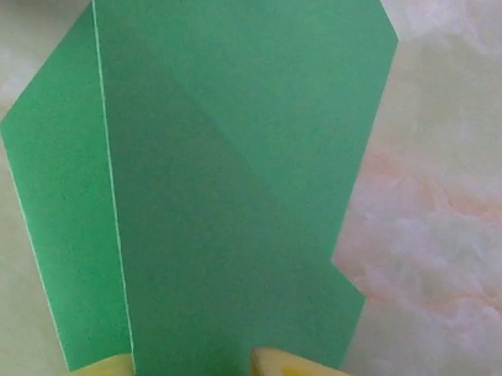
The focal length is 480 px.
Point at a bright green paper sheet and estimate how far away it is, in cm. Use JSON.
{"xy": [202, 138], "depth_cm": 9.5}
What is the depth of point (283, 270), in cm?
11.2
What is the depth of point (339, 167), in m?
0.141
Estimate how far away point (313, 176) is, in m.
0.129
